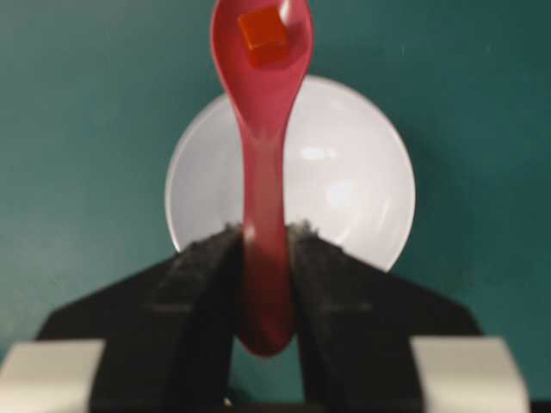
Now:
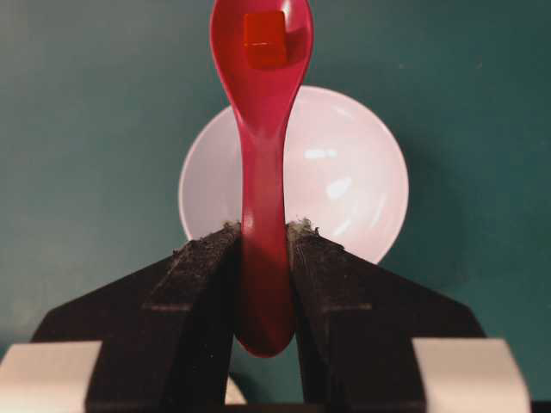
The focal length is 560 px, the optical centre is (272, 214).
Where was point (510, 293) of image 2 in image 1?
[521, 300]
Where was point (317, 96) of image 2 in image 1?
[316, 91]
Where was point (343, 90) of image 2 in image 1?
[342, 79]
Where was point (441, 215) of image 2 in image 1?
[448, 216]
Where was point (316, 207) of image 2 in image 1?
[317, 209]
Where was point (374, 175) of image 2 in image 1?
[378, 175]
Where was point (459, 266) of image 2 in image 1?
[467, 271]
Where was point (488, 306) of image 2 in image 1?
[498, 314]
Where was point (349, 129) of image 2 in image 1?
[351, 125]
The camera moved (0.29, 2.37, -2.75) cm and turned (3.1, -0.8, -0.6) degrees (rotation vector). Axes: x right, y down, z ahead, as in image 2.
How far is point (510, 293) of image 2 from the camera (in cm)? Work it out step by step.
Match in image 1: (521, 300)
Lens distortion: small
Without the rotation = (521, 300) rotated by (-3.1, 0.8, 0.6) degrees = (532, 335)
Shift in y = 335 - 293 = 42 px
Pixels from centre = 335 - 214 = 121 px
Depth = (focal length * move down - pixels from centre * move ahead) / shift = (560 * 2.37 - 121 * (-2.75)) / 42 = (1327.2 - (-332.75)) / 42 = 1659.95 / 42 = 39.5 cm
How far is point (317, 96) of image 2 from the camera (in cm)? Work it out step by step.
Match in image 1: (316, 91)
Lens distortion: small
Without the rotation = (316, 91) rotated by (-3.1, 0.8, 0.6) degrees = (325, 123)
Shift in y = 123 - 96 = 27 px
Pixels from centre = 123 - 214 = -91 px
Depth = (focal length * move down - pixels from centre * move ahead) / shift = (560 * 2.37 - (-91) * (-2.75)) / 27 = (1327.2 - 250.25) / 27 = 1076.95 / 27 = 39.9 cm
